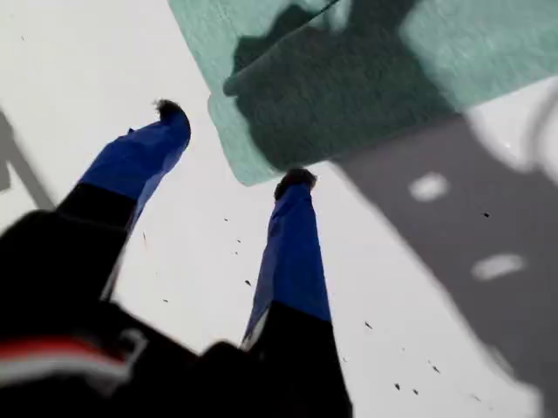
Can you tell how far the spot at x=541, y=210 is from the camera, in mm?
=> 134 millimeters
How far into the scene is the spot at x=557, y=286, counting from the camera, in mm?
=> 145 millimeters
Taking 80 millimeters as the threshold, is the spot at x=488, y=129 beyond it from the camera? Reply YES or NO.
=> YES
